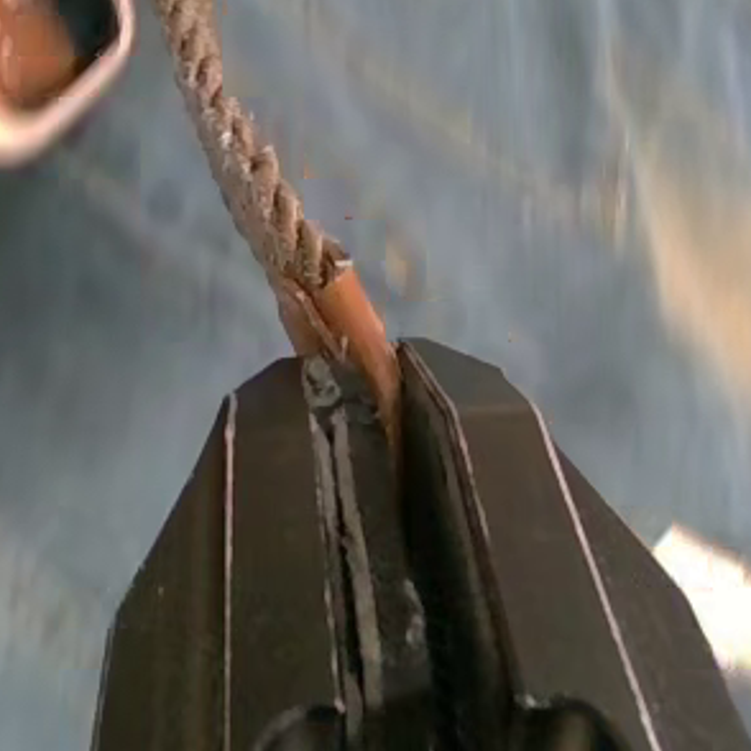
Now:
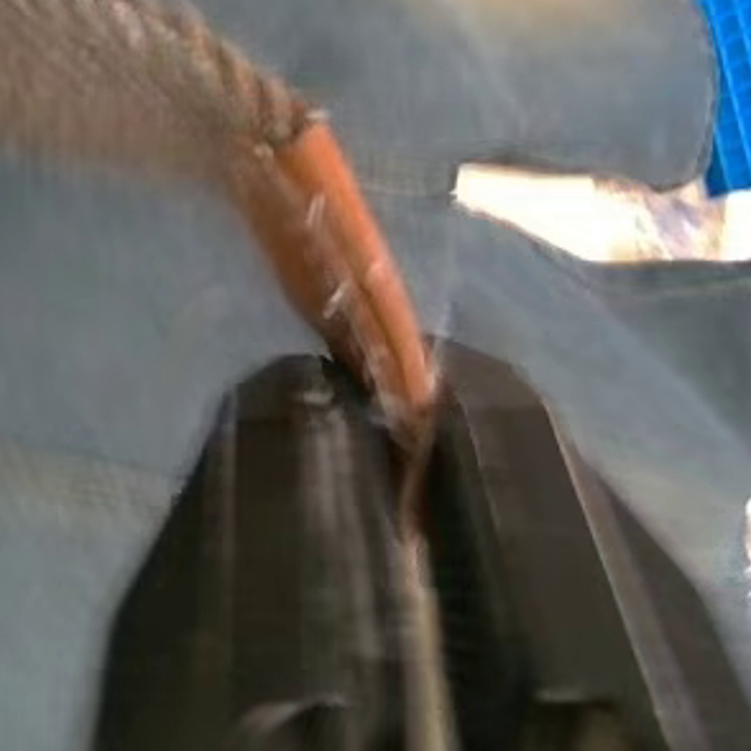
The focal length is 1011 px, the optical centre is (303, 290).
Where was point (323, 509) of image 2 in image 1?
on the gripper
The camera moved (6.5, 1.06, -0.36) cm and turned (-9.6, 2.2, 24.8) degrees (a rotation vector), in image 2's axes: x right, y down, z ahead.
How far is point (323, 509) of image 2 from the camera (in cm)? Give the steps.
Match in image 1: it moves with the camera, so can't triangulate
Depth: about 6.9 cm
